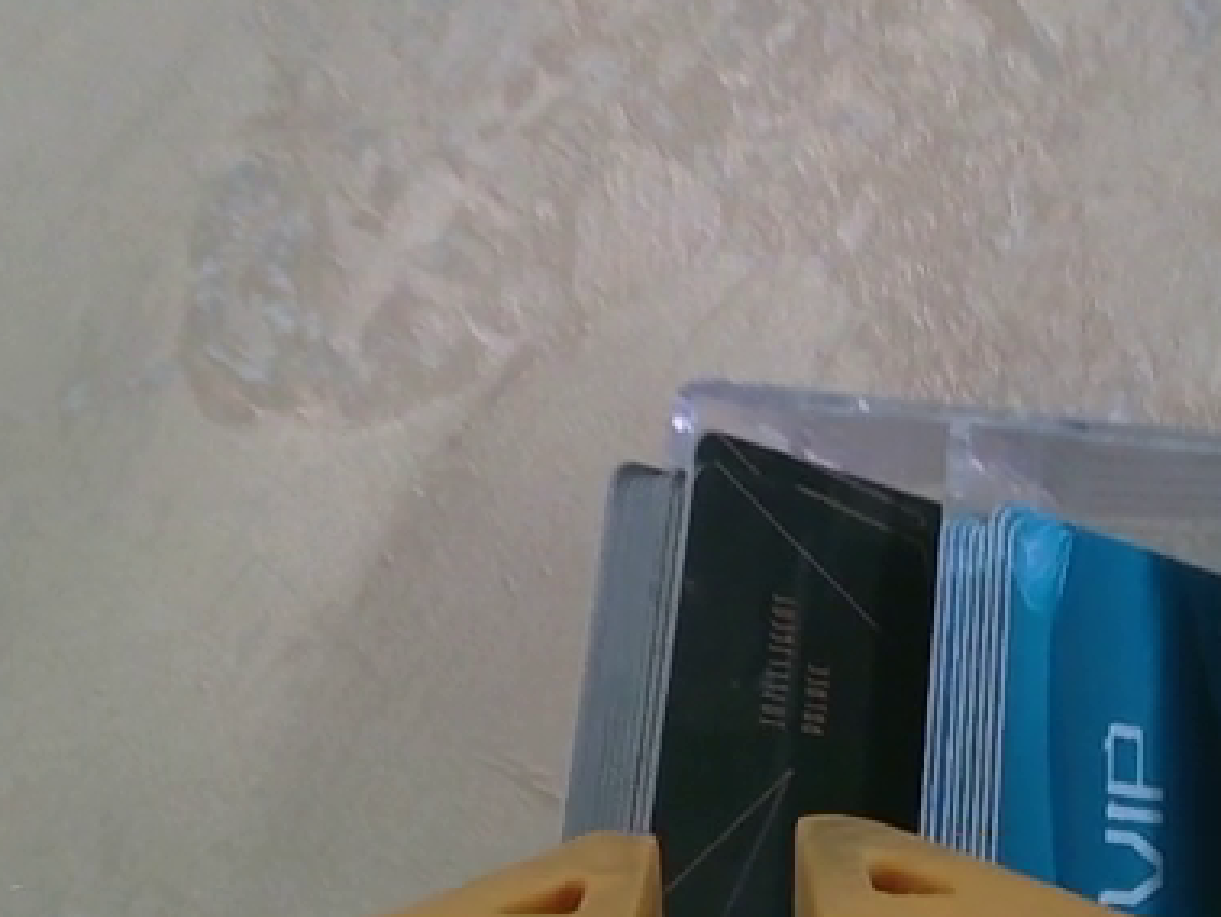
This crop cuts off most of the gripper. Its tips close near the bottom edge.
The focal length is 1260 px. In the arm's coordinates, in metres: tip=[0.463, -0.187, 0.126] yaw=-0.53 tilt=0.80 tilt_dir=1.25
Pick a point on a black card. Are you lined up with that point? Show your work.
Black card: pixel (796, 715)
Going straight down, the gripper lands at: (867, 857)
Gap right in the picture ≈ -0.001 m
Gap up in the picture ≈ 0.016 m
Picture right, in the arm's axes = (cos(yaw), sin(yaw)) = (cos(-0.53), sin(-0.53)) = (0.863, -0.506)
Picture up, in the arm's axes = (-sin(yaw), cos(yaw)) = (0.506, 0.863)
Move = gap right × picture right + gap up × picture up = -0.001 × (0.863, -0.506) + 0.016 × (0.506, 0.863) = (0.007, 0.014) m
Goal = tip + move = (0.463, -0.187) + (0.007, 0.014) = (0.470, -0.173) m
Length of the move = √(0.007² + 0.014²) = 0.016 m
Lined up (within 0.02 m)? 0.016 < 0.02, so yes
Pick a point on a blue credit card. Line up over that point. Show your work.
Blue credit card: pixel (1119, 808)
Going straight down, the gripper lands at: (867, 857)
Gap right in the picture ≈ 0.034 m
Gap up in the picture ≈ 0.006 m
Picture right, in the arm's axes = (cos(yaw), sin(yaw)) = (cos(-0.53), sin(-0.53)) = (0.863, -0.506)
Picture up, in the arm's axes = (-sin(yaw), cos(yaw)) = (0.506, 0.863)
Move = gap right × picture right + gap up × picture up = 0.034 × (0.863, -0.506) + 0.006 × (0.506, 0.863) = (0.032, -0.012) m
Goal = tip + move = (0.463, -0.187) + (0.032, -0.012) = (0.495, -0.199) m
Length of the move = √(0.032² + (-0.012)²) = 0.034 m
Lined up before the move (within 0.02 m)? 0.034 ≥ 0.02, so no
